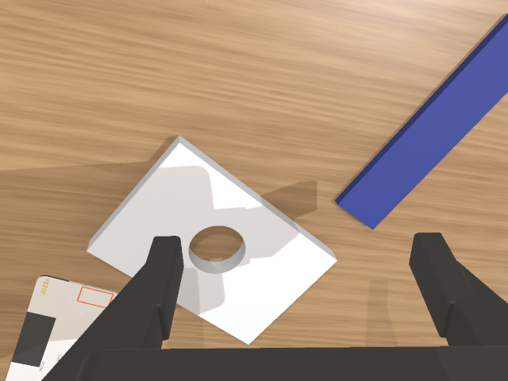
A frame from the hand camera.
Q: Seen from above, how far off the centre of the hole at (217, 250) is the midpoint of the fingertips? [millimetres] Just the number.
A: 31
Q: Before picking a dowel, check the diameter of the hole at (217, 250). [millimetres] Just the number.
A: 22
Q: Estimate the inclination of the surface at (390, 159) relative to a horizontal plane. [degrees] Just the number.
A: 0
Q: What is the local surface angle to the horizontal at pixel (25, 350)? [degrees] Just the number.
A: 0
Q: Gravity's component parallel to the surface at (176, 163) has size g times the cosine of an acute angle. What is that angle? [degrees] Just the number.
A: 90
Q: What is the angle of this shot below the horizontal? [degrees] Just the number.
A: 63
